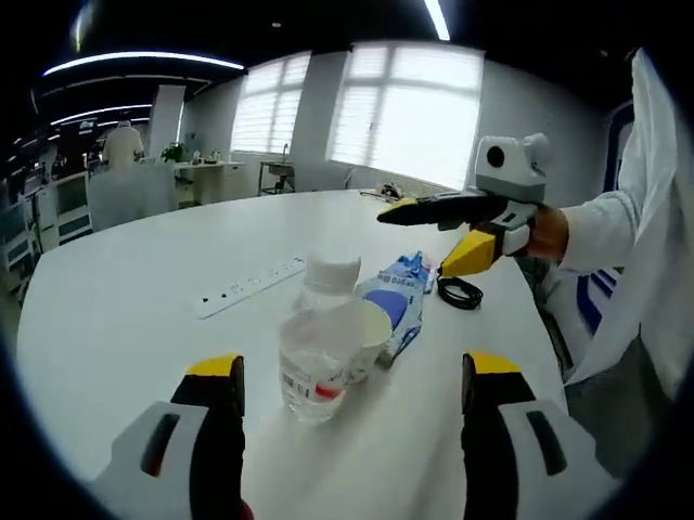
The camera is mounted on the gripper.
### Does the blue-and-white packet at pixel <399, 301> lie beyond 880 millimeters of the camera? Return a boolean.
False

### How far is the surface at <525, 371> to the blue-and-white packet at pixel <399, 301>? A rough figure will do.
274 millimeters.

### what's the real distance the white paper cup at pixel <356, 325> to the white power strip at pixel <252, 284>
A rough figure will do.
296 millimeters.

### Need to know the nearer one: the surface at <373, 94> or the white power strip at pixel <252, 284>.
The white power strip at pixel <252, 284>.

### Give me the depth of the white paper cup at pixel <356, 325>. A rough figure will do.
150 millimeters.

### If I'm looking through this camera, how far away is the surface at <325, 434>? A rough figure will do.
174 millimeters.

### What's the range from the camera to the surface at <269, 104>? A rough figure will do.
3015 millimeters.

